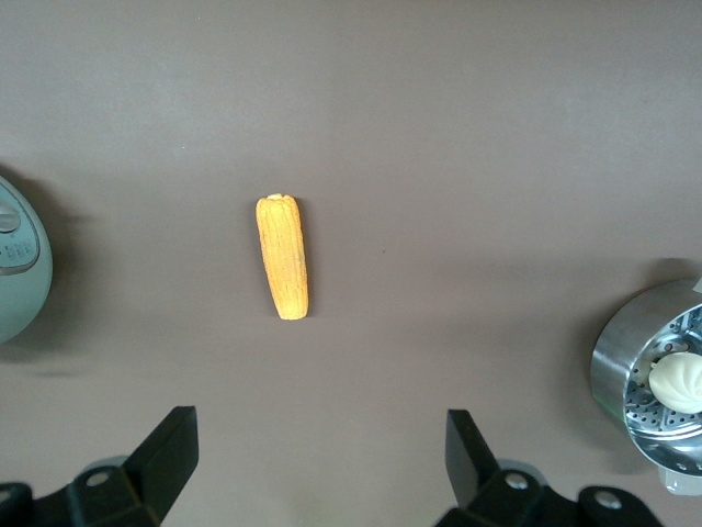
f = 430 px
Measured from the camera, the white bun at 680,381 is 54 centimeters away.
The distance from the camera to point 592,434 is 60 centimeters.
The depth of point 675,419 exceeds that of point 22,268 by 12 centimeters.
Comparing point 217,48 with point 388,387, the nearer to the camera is point 217,48.
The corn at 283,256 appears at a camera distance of 50 centimeters.
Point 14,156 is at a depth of 52 centimeters.
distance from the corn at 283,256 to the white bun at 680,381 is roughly 53 centimeters
